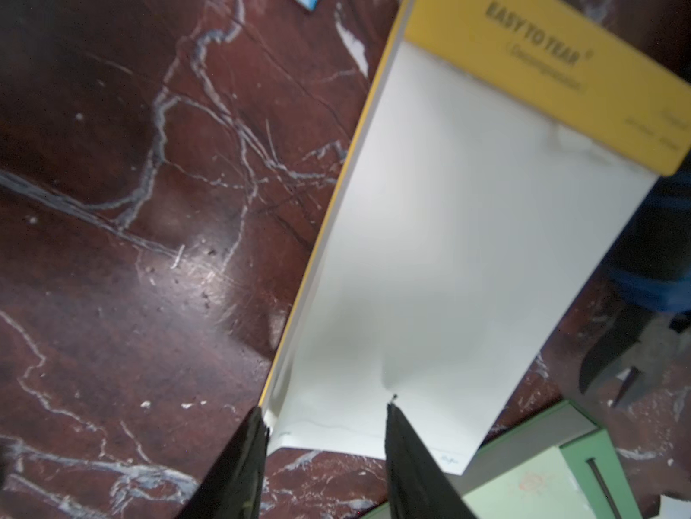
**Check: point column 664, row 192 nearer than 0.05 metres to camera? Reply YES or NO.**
NO

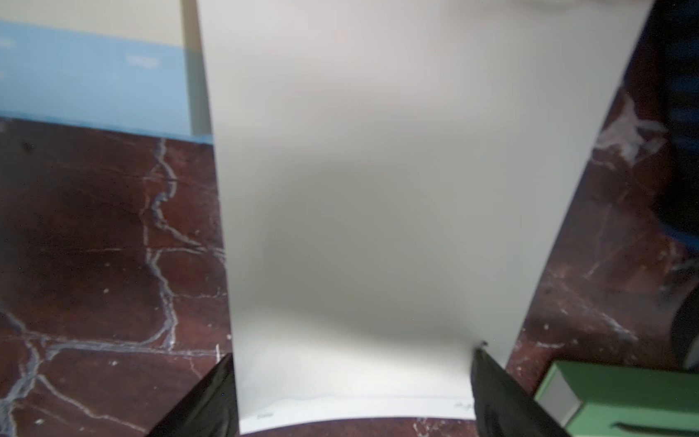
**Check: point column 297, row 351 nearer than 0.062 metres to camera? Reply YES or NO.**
NO

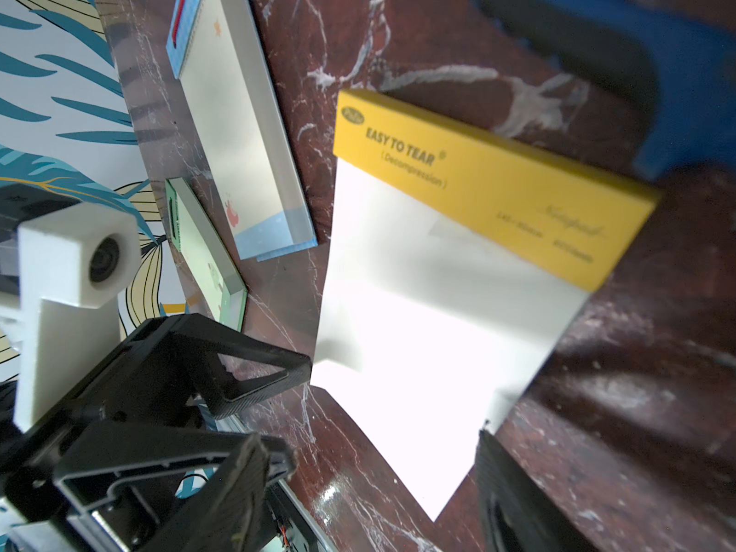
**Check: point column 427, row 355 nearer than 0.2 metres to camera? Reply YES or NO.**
YES

